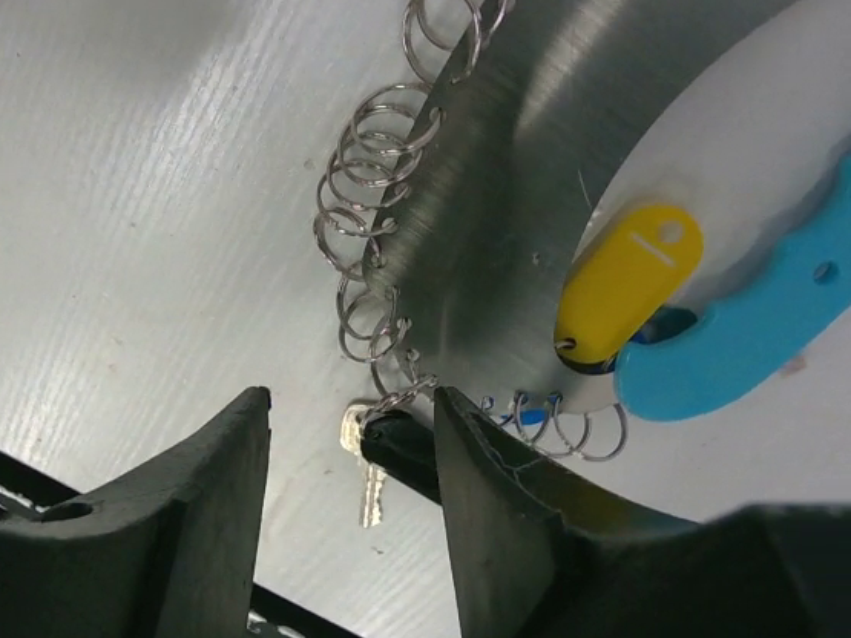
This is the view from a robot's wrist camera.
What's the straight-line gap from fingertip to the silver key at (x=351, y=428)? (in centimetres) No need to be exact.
5 cm

